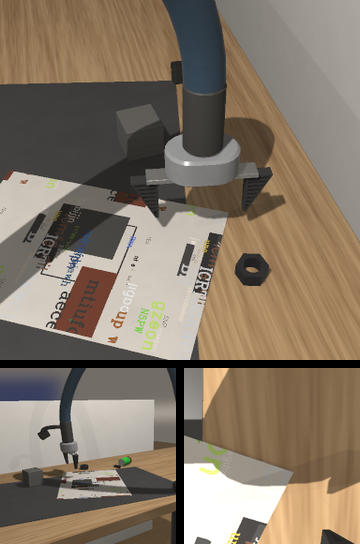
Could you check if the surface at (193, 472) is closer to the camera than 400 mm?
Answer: Yes
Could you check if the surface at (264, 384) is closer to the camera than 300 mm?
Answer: Yes
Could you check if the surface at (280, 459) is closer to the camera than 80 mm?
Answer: No
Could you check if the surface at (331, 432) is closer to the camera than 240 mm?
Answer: Yes
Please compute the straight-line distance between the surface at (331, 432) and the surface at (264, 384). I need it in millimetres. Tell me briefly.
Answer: 45 mm
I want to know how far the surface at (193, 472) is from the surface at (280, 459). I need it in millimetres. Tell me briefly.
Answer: Close to 49 mm.
